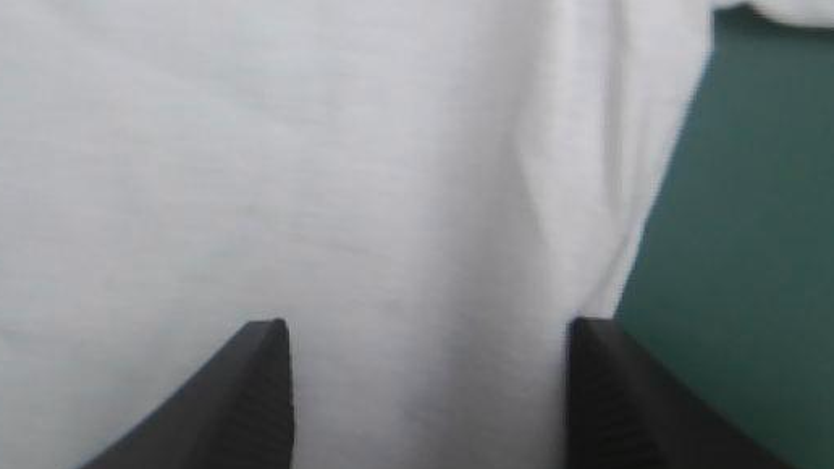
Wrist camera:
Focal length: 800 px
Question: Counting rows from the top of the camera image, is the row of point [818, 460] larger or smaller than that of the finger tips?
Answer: Larger

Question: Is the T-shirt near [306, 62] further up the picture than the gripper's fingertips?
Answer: Yes

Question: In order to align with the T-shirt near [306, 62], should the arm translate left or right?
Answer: Left

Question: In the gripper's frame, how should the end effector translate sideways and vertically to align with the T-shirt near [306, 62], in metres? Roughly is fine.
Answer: Left 0.02 m, up 0.04 m

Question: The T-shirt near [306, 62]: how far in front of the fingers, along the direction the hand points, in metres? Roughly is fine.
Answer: 0.03 m

